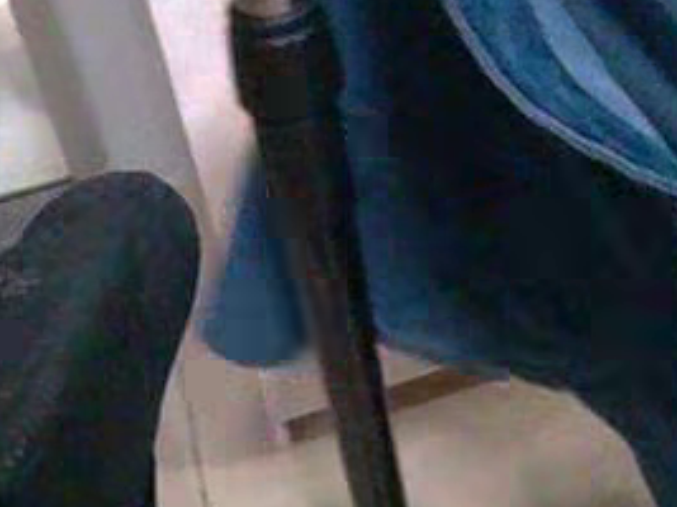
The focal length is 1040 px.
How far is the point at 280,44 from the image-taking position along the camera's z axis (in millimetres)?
272

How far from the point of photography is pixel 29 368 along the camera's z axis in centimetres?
6.9

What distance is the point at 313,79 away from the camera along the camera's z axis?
27.7 centimetres

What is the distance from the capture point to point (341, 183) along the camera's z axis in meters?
0.31

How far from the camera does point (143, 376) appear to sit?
0.08 meters

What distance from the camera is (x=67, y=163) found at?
4.040 feet

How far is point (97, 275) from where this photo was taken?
78mm

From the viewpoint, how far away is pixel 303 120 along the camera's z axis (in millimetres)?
286
